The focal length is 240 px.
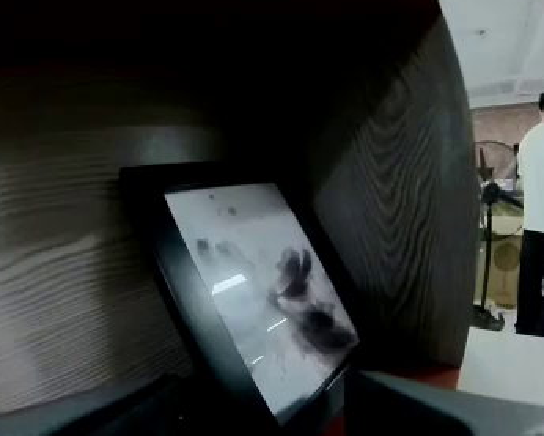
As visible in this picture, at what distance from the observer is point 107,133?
103 mm

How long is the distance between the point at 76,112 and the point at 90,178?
0.118ft

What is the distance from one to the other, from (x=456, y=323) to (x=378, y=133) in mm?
118

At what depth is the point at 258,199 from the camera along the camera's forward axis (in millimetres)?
135

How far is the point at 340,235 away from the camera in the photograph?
0.154 m

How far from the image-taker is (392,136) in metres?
0.123

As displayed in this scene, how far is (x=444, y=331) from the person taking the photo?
112mm

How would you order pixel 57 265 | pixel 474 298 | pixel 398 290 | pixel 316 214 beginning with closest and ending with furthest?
pixel 57 265 < pixel 474 298 < pixel 398 290 < pixel 316 214

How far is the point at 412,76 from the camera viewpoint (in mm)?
109

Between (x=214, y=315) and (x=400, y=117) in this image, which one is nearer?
(x=214, y=315)

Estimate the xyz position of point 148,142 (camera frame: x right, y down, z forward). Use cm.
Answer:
(-6.3, -4.1, 11.6)

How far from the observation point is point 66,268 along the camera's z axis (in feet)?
0.268

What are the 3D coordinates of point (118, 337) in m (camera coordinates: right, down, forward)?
(-0.075, 0.055, 0.093)

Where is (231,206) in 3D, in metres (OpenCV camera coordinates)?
(-0.020, -0.006, 0.120)

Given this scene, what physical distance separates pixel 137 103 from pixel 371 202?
0.143 m

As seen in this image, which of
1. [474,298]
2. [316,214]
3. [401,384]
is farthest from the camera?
[316,214]

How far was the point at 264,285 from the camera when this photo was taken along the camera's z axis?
0.111 metres

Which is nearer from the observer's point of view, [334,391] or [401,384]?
[401,384]

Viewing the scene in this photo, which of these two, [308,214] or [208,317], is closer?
[208,317]

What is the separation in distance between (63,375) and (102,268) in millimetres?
55

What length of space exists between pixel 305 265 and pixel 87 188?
0.120 metres

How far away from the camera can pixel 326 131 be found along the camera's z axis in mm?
150

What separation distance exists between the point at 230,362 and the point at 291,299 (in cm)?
4.8
